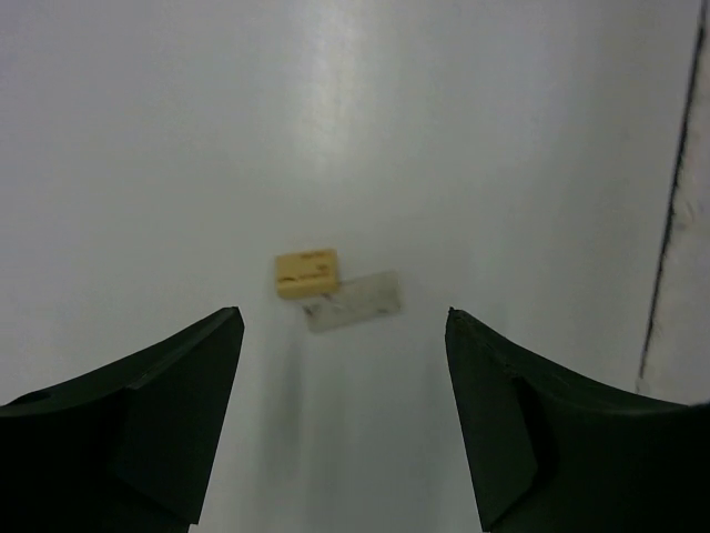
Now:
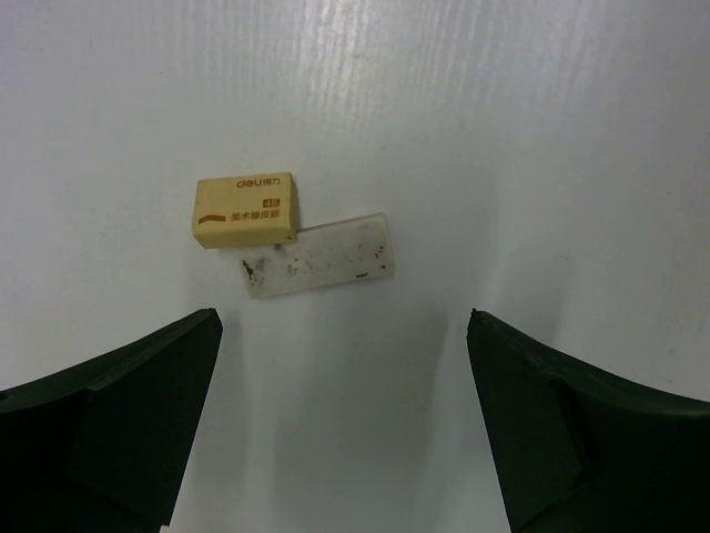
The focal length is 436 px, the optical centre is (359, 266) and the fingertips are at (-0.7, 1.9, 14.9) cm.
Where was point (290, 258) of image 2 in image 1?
[335, 303]
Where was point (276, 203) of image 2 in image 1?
[326, 267]
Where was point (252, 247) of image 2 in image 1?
[310, 296]
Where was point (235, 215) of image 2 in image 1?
[300, 277]
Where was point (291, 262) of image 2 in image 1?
[335, 305]
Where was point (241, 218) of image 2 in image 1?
[304, 278]
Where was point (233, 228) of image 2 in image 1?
[299, 284]
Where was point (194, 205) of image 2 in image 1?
[274, 272]
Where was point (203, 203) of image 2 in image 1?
[280, 270]
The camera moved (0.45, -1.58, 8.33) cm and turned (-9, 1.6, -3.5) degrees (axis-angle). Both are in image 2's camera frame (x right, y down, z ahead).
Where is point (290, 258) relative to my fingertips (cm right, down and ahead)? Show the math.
In image 1: (335, 303)
Lens distortion: small
With the camera's turn undone = (335, 303) rotated by (9, -1.6, 3.5) degrees = (323, 233)
Disparity in x = 323 − 290 = 33 px
Pixels from centre = 323 − 359 = -36 px
Depth = (focal length × move right − pixels from centre × move ahead) / disparity = (436 × 0.45 − (-36) × 8.33) / 33 = (196.2 − (-299.88)) / 33 = 496.08 / 33 = 15.0 cm
Right of the camera = (x − centre x) × depth / focal length = (290 − 359) × 15.0 / 436 = -2.4 cm
Down from the camera = (y − centre y) × depth / focal length = (258 − 266) × 15.0 / 436 = -0.3 cm
Offset = (right, down, depth) − fingertips = (-2.4, -0.3, 15.0) − (-0.7, 1.9, 14.9) = (-1.7, -2.2, 0.1) cm
If I closed now, would that point be between the fingertips? no
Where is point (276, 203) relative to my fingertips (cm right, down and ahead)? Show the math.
In image 1: (326, 267)
Lens distortion: small
With the camera's turn undone = (326, 267) rotated by (9, -1.6, 3.5) degrees = (315, 195)
Disparity in x = 315 − 276 = 39 px
Pixels from centre = 315 − 359 = -44 px
Depth = (focal length × move right − pixels from centre × move ahead) / disparity = (436 × 0.45 − (-44) × 8.33) / 39 = (196.2 − (-366.52)) / 39 = 562.72 / 39 = 14.4 cm
Right of the camera = (x − centre x) × depth / focal length = (276 − 359) × 14.4 / 436 = -2.7 cm
Down from the camera = (y − centre y) × depth / focal length = (203 − 266) × 14.4 / 436 = -2.1 cm
Offset = (right, down, depth) − fingertips = (-2.7, -2.1, 14.4) − (-0.7, 1.9, 14.9) = (-2.0, -4.0, -0.5) cm
If I closed now, would that point be between the fingertips? no
